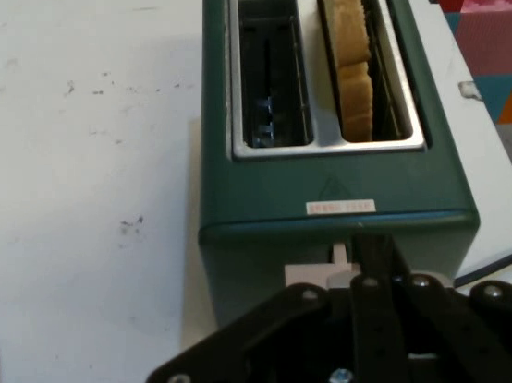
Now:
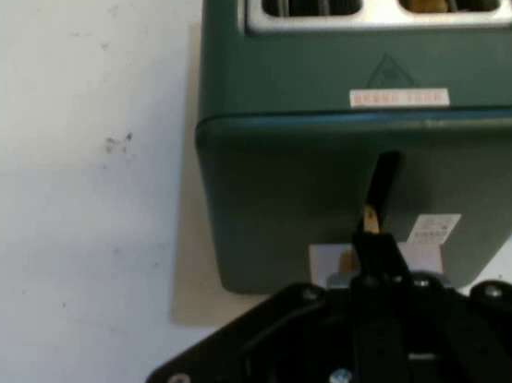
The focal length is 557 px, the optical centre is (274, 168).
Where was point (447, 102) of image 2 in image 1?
[374, 209]
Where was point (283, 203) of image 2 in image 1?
[264, 281]
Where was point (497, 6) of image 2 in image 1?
[411, 134]
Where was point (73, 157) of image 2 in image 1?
[94, 239]
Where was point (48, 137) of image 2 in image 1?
[73, 223]
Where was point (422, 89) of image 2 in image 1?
[357, 199]
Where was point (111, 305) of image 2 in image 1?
[129, 365]
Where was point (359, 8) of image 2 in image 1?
[313, 139]
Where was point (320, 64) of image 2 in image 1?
[285, 182]
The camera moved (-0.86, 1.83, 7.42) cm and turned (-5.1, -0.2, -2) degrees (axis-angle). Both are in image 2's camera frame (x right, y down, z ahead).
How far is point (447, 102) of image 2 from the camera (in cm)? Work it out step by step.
In image 1: (374, 209)
Lens distortion: small
With the camera's turn undone = (374, 209) rotated by (5.1, 0.2, 2) degrees = (375, 163)
Disparity in x = 375 - 447 = -72 px
Pixels from centre = 375 - 274 = 101 px
Depth = (focal length · move right - pixels from centre · move ahead) / disparity = (557 · (-0.86) - 101 · 7.42) / (-72) = (-479.02 - 749.42) / (-72) = -1228.44 / (-72) = 17.1 cm
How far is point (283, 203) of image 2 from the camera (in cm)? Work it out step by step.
In image 1: (264, 281)
Lens distortion: small
With the camera's turn undone = (264, 281) rotated by (5.1, 0.2, 2) degrees = (263, 230)
Disparity in y = 230 - 203 = 27 px
Pixels from centre = 230 - 168 = 62 px
Depth = (focal length · move down - pixels from centre · move ahead) / disparity = (557 · 1.83 - 62 · 7.42) / 27 = (1019.31 - 460.04) / 27 = 559.27 / 27 = 20.7 cm
